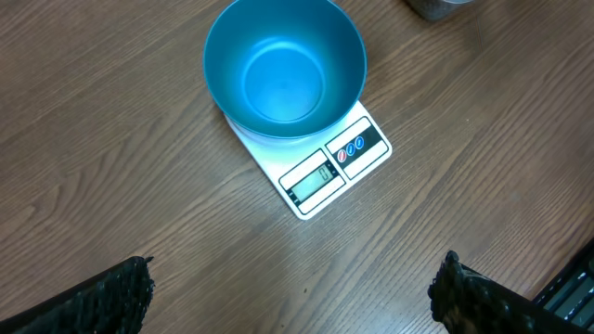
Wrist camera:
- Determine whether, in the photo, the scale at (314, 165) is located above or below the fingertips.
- Above
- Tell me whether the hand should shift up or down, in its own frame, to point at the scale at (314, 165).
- Down
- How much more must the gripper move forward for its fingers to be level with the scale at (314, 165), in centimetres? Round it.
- 27 centimetres
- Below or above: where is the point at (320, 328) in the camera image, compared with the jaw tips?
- Below
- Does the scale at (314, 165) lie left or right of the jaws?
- Right
